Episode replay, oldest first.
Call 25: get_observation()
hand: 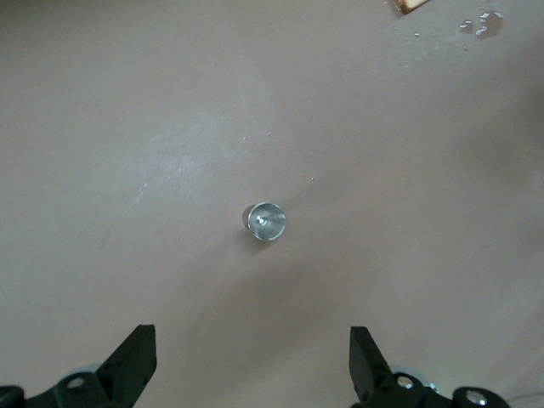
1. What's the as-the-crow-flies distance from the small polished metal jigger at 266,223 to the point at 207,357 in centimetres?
25.7 cm
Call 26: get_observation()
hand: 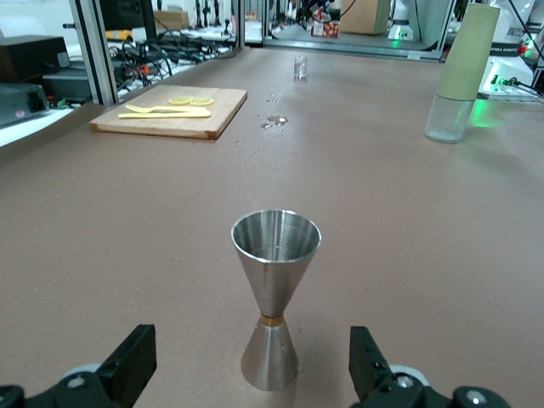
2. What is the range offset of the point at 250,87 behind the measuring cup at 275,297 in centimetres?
80.0 cm
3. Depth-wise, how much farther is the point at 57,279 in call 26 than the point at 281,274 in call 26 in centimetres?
13.1 cm
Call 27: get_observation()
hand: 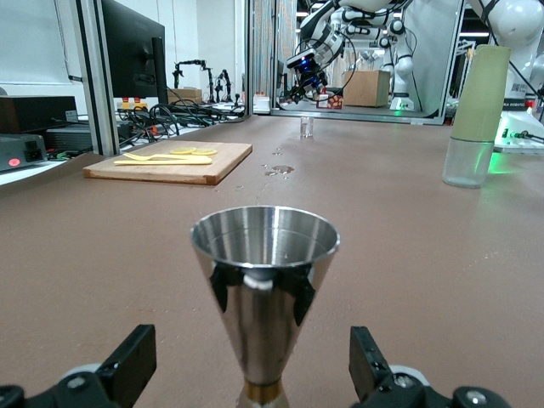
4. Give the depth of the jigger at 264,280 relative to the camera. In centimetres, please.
8.9 cm
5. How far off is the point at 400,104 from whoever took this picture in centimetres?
279.2 cm
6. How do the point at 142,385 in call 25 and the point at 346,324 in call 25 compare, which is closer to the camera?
the point at 142,385 in call 25
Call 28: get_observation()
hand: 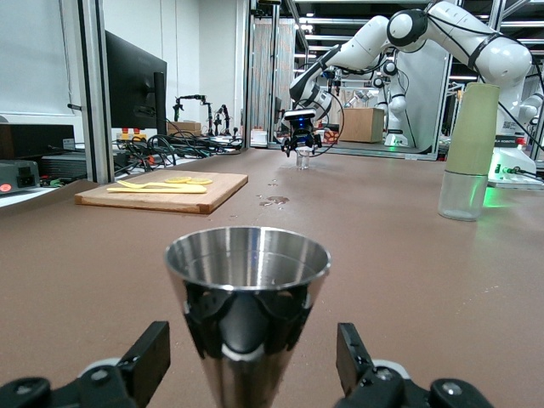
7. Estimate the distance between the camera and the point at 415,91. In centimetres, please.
290.2 cm
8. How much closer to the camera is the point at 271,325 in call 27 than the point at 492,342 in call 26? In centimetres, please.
16.1 cm
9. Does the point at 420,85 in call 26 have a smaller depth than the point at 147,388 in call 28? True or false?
false
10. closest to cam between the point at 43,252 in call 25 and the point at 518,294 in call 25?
the point at 43,252 in call 25
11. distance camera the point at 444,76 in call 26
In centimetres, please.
60.6 cm
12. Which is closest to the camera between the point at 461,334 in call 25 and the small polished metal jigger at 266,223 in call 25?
the small polished metal jigger at 266,223 in call 25
